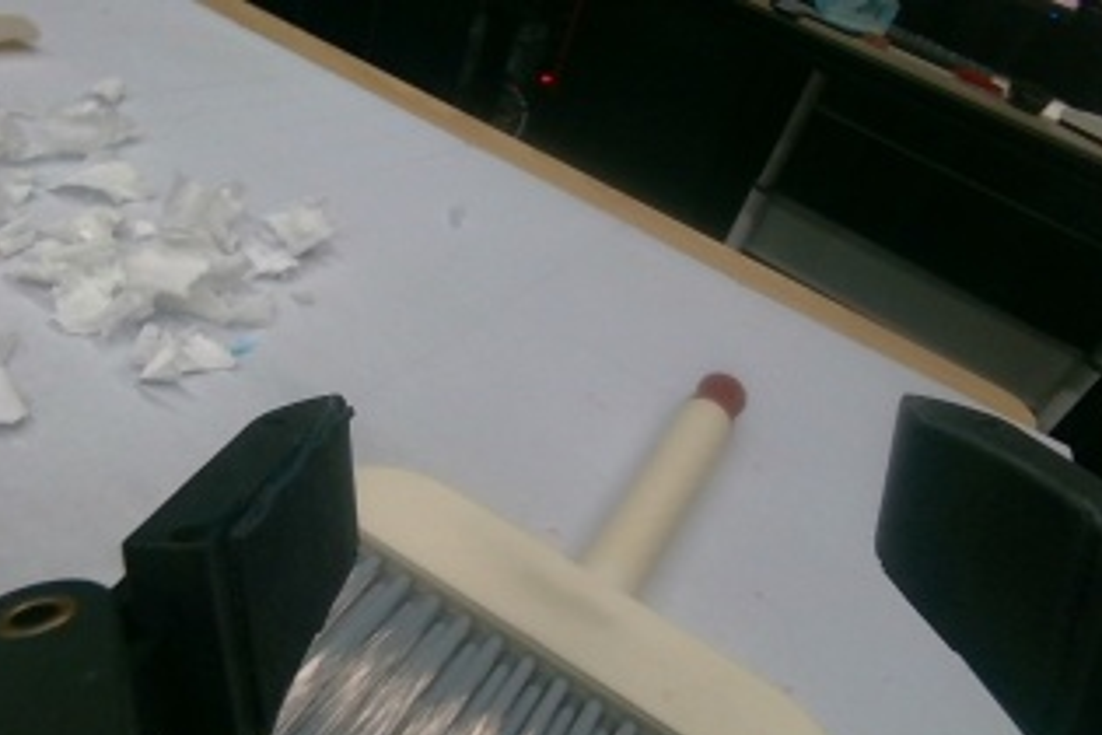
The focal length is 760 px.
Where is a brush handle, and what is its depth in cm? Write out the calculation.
Location: (627, 544)
Endpoints: (643, 463), (693, 496)
Size in the image = sqrt((693 - 643)**2 + (496 - 463)**2) = 60 px
True size ~ 2.2 cm
Distance from the camera = focal length * true size / size in the image = 760 * 2.2 / 60 = 27.9 cm
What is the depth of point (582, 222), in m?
0.454
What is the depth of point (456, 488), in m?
0.254
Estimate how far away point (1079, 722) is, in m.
0.070
